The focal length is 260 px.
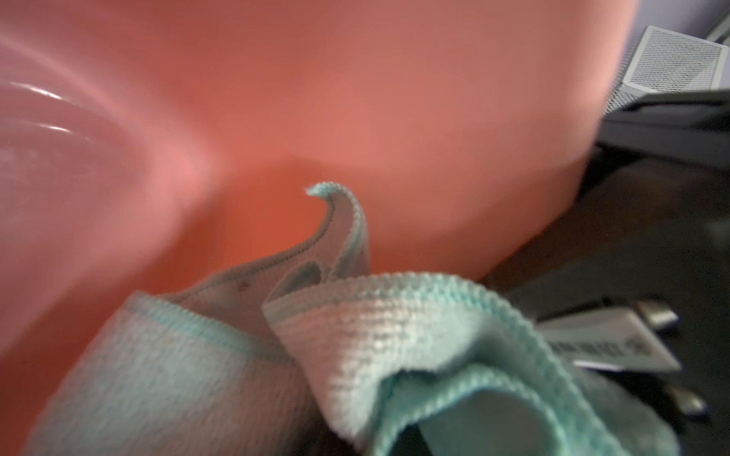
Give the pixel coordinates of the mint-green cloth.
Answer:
(395, 335)

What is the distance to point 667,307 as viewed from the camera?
4.8 centimetres

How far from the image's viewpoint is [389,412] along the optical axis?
49 millimetres
